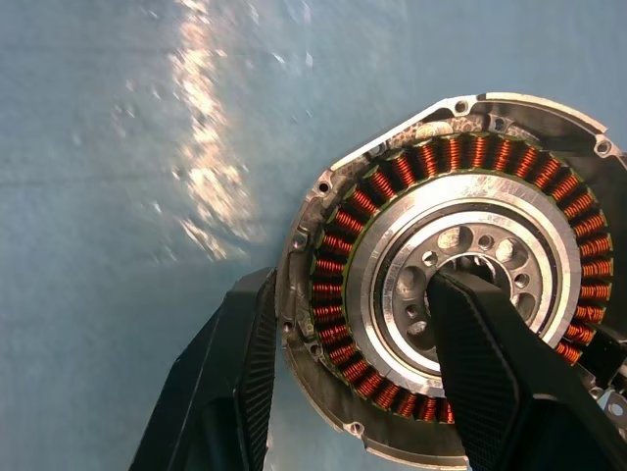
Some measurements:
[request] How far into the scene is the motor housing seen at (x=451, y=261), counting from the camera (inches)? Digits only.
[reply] 4.2
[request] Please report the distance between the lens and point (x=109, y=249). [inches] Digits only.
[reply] 4.5
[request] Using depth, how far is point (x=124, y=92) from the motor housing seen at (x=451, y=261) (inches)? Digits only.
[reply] 4.2
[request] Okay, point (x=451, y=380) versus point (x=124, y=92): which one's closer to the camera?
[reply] point (x=451, y=380)
